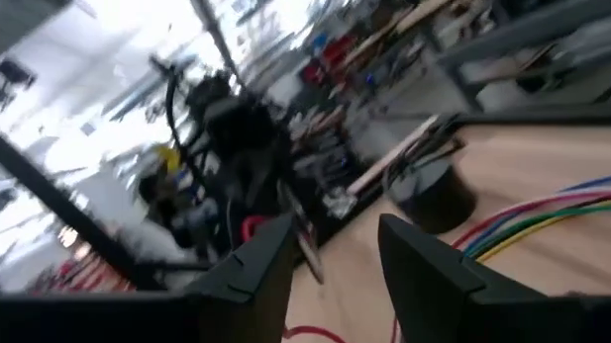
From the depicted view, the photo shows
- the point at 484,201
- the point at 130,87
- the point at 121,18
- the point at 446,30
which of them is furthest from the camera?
the point at 130,87

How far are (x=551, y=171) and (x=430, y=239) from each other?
1.387 feet

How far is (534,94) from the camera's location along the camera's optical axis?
228.1 cm

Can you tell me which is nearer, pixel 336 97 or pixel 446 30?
pixel 446 30

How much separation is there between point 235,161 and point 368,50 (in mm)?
5248

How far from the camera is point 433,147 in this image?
27.35 inches

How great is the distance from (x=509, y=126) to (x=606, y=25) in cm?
125.0

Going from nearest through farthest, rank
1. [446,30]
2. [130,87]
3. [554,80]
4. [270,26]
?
1. [446,30]
2. [554,80]
3. [130,87]
4. [270,26]

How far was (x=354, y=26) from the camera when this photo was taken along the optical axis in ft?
16.558

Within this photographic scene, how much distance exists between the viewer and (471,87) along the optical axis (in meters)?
1.975

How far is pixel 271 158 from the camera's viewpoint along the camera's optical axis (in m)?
0.279

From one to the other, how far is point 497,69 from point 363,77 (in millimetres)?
3461

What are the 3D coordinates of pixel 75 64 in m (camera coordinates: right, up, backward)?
(-2.541, 1.183, -3.553)

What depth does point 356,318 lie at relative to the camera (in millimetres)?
433

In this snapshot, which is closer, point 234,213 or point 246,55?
point 234,213

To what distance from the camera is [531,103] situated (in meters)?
2.203

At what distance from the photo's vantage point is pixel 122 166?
167.89 inches

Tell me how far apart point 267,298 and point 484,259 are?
37.3 centimetres

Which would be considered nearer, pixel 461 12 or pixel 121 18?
pixel 461 12

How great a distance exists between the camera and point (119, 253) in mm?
639

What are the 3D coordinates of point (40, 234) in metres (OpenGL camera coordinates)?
(-3.420, -0.818, -4.145)

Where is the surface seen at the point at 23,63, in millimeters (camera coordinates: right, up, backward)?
(-2723, 1040, -3109)

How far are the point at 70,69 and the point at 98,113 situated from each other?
705 mm
